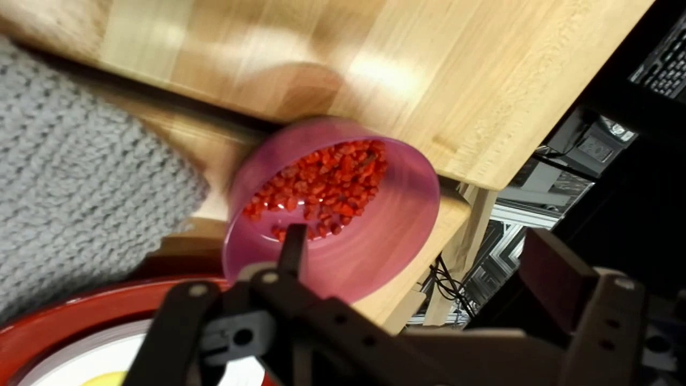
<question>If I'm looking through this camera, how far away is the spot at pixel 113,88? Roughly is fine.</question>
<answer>I'd estimate 0.17 meters.</answer>
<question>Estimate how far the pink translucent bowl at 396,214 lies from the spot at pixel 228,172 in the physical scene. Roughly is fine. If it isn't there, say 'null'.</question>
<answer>They're about 0.11 meters apart.</answer>
